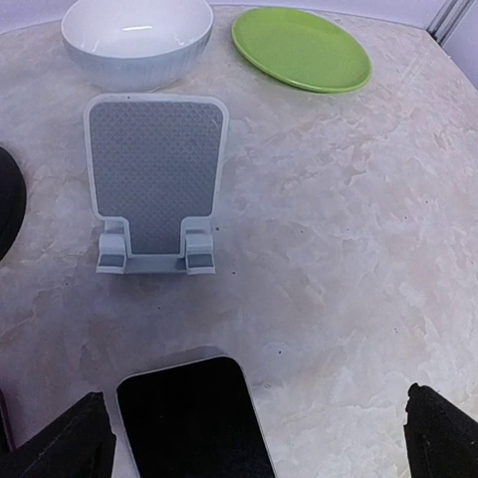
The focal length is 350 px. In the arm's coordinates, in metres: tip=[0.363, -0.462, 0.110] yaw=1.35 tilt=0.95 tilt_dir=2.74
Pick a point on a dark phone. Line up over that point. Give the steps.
Dark phone: at (189, 420)
Where the gripper would land: (217, 410)
Gap right in the picture ≈ -0.015 m
Gap up in the picture ≈ -0.005 m
Picture right, in the arm's axes = (cos(yaw), sin(yaw)) = (cos(1.35), sin(1.35)) = (0.219, 0.976)
Picture up, in the arm's axes = (-sin(yaw), cos(yaw)) = (-0.976, 0.219)
Move = gap right × picture right + gap up × picture up = -0.015 × (0.219, 0.976) + (-0.005) × (-0.976, 0.219) = (0.002, -0.016) m
Goal = tip + move = (0.363, -0.462) + (0.002, -0.016) = (0.365, -0.478) m
Length of the move = √(0.002² + (-0.016)²) = 0.016 m
Lined up already (within 0.02 m)? 0.016 < 0.02, so yes
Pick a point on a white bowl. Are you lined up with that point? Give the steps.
White bowl: at (131, 45)
Where the gripper would land: (217, 410)
Gap right in the picture ≈ -0.087 m
Gap up in the picture ≈ 0.269 m
Picture right, in the arm's axes = (cos(yaw), sin(yaw)) = (cos(1.35), sin(1.35)) = (0.219, 0.976)
Picture up, in the arm's axes = (-sin(yaw), cos(yaw)) = (-0.976, 0.219)
Move = gap right × picture right + gap up × picture up = -0.087 × (0.219, 0.976) + 0.269 × (-0.976, 0.219) = (-0.282, -0.026) m
Goal = tip + move = (0.363, -0.462) + (-0.282, -0.026) = (0.081, -0.488) m
Length of the move = √((-0.282)² + (-0.026)²) = 0.283 m
Lined up (within 0.02 m)? 0.283 ≥ 0.02, so no
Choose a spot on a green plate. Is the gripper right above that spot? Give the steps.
Green plate: at (294, 45)
Where the gripper would land: (217, 410)
Gap right in the picture ≈ 0.068 m
Gap up in the picture ≈ 0.335 m
Picture right, in the arm's axes = (cos(yaw), sin(yaw)) = (cos(1.35), sin(1.35)) = (0.219, 0.976)
Picture up, in the arm's axes = (-sin(yaw), cos(yaw)) = (-0.976, 0.219)
Move = gap right × picture right + gap up × picture up = 0.068 × (0.219, 0.976) + 0.335 × (-0.976, 0.219) = (-0.312, 0.140) m
Goal = tip + move = (0.363, -0.462) + (-0.312, 0.140) = (0.051, -0.322) m
Length of the move = √((-0.312)² + 0.140²) = 0.342 m
Lined up (within 0.02 m)? 0.342 ≥ 0.02, so no
